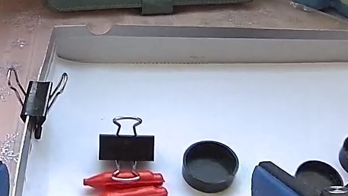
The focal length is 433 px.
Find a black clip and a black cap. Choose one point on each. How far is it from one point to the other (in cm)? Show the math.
Black clip: pixel (128, 147), depth ~ 25.5 cm
Black cap: pixel (209, 166), depth ~ 25.8 cm
Difference across the image ~ 5.2 cm
Depth difference = 25.8 - 25.5 = 0.3 cm
Total distance = sqrt(difference across the image**2 + depth difference**2) = sqrt(5.2**2 + 0.3**2) = 5.2 cm
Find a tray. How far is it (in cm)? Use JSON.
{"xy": [217, 42], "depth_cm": 35.4}
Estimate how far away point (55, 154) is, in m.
0.264
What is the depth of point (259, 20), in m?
0.437
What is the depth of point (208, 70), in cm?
35.4
